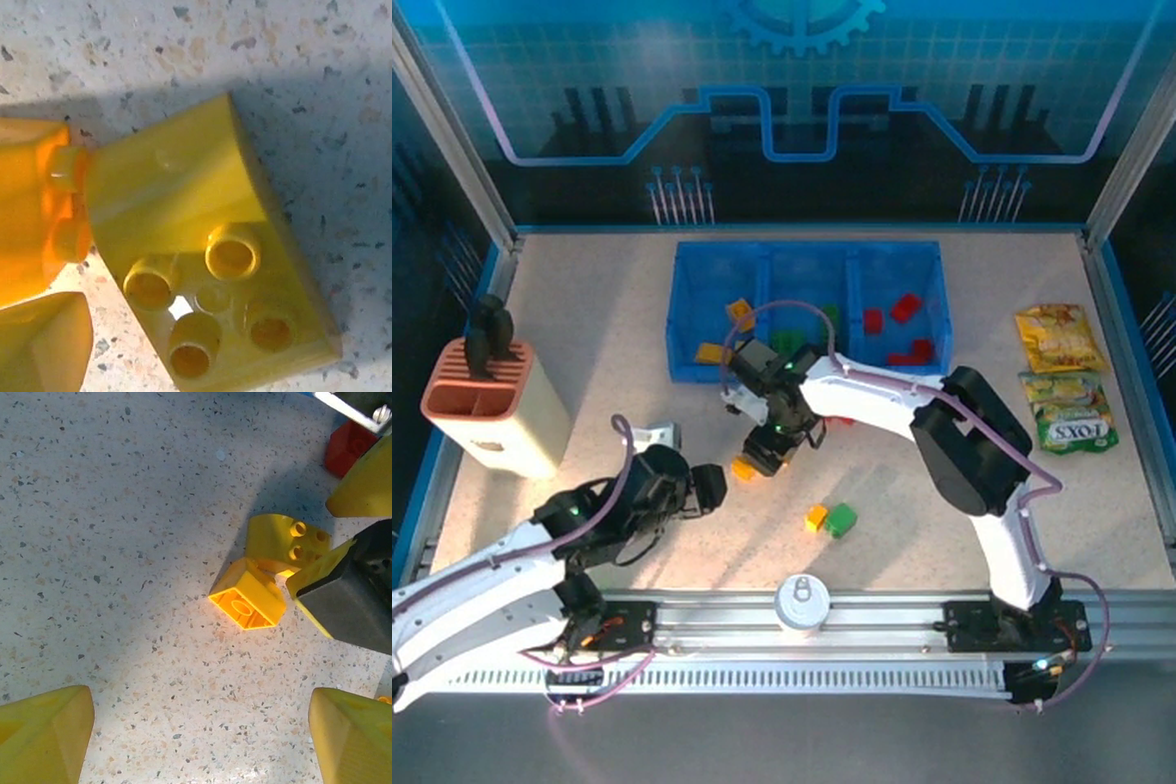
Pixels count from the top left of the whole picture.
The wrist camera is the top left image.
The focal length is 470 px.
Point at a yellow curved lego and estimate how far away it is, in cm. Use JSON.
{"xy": [209, 250], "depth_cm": 8.0}
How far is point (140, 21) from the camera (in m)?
0.093
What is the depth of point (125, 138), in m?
0.098
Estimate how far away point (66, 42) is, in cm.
9.4
